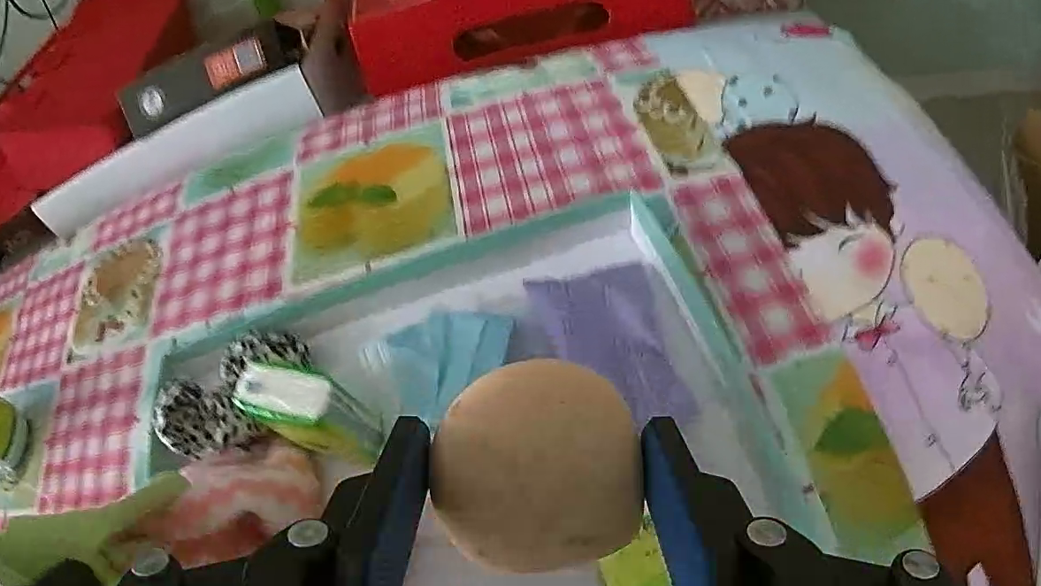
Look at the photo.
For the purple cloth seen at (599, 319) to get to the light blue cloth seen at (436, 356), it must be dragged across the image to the left.
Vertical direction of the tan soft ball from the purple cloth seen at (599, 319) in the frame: down
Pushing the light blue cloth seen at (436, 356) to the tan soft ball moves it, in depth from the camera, closer
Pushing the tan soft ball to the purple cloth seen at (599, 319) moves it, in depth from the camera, farther
